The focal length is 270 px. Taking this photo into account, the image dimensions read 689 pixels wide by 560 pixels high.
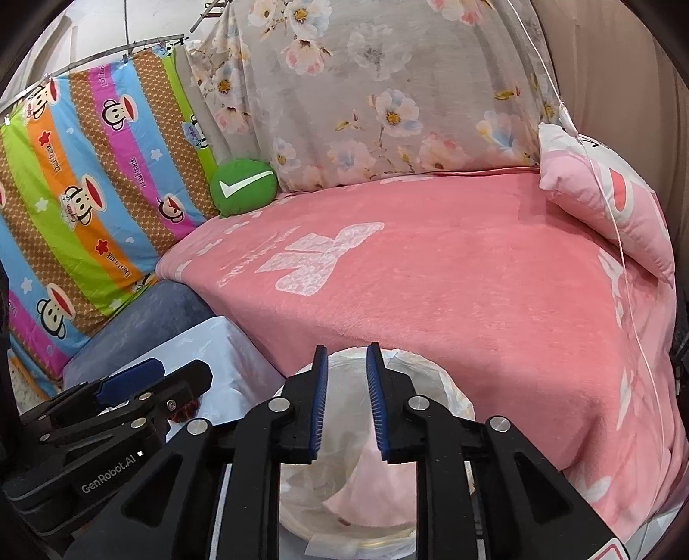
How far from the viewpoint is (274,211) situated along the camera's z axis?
100.2 cm

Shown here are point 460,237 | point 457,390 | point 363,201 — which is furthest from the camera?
point 363,201

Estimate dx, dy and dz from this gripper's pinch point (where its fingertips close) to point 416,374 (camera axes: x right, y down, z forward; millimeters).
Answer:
(86, 69, 182)

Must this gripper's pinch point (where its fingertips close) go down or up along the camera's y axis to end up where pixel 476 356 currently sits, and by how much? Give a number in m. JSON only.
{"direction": "down", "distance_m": 0.038}

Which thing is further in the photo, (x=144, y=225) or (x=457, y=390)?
(x=144, y=225)

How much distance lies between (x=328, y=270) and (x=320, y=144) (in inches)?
28.36

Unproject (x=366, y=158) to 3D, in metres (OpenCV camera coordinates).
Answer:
(0.076, -0.490, 0.912)

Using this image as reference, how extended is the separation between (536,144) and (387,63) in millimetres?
511

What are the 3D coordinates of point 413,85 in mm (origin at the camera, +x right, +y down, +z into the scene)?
(204, -623, 617)

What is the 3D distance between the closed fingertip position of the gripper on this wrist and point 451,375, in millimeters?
203

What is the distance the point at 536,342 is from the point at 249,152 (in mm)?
1410

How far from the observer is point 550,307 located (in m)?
0.27

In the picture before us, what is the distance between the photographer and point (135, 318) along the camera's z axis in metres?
0.78

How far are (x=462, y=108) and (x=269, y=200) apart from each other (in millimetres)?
967

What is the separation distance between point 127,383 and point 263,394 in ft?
1.16

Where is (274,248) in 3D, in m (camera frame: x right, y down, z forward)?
(-0.188, -0.107, 0.675)

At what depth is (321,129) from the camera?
0.90m

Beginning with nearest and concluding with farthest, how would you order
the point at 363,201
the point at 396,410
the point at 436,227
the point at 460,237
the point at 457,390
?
the point at 396,410 → the point at 457,390 → the point at 460,237 → the point at 436,227 → the point at 363,201

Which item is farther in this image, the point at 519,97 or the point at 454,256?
the point at 519,97

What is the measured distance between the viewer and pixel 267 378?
1.718 ft

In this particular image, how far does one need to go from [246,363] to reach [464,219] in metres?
0.53

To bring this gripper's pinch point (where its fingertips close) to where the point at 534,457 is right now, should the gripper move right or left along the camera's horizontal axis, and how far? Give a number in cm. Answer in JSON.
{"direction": "right", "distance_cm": 5.0}

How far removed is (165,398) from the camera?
3.75 inches

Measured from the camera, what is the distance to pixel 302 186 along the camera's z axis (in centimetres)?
118.2

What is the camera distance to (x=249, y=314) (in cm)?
52.6

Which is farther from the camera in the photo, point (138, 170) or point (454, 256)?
point (138, 170)

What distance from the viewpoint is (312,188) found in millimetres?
1179
